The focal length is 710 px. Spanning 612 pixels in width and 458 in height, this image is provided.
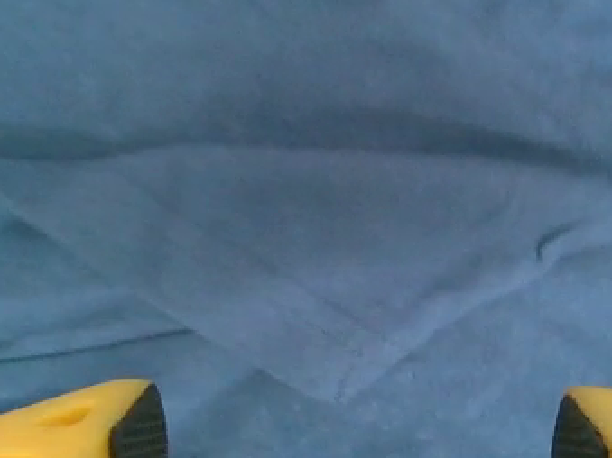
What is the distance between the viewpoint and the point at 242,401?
0.620 ft

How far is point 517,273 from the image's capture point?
0.600ft

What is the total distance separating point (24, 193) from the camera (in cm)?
18.8

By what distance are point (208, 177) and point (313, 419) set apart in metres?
0.068

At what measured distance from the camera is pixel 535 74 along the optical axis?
17.8 cm

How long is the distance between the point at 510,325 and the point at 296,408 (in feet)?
0.194

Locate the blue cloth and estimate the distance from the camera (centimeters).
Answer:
(331,320), 18.6 centimeters

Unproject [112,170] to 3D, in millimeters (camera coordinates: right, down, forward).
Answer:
(-50, -15, 186)

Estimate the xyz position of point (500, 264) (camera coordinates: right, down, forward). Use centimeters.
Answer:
(5.1, 0.9, 18.3)

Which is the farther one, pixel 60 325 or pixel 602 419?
pixel 60 325

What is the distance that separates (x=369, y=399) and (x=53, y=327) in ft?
0.274

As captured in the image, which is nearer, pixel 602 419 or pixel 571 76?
pixel 602 419

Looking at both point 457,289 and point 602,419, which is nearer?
point 602,419

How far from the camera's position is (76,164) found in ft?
0.612

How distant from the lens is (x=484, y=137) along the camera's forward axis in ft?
0.589

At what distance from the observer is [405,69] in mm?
180

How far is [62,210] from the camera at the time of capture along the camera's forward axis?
188mm

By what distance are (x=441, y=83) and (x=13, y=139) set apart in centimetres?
11.2
